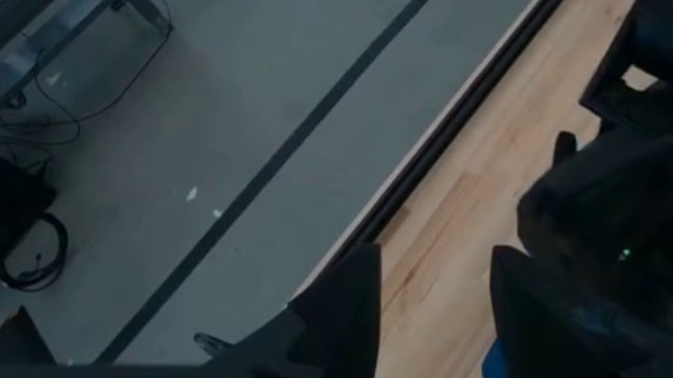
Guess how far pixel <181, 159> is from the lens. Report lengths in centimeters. Roughly 226.7 cm.
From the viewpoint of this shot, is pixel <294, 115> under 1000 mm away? No.
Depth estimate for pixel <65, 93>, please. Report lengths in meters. Roughly 2.953 m.
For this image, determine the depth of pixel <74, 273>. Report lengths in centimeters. Roughly 219.5 cm.
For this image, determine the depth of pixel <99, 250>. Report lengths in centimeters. Roughly 220.0 cm.
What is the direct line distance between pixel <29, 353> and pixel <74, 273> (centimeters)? Roughly 32.5 cm.
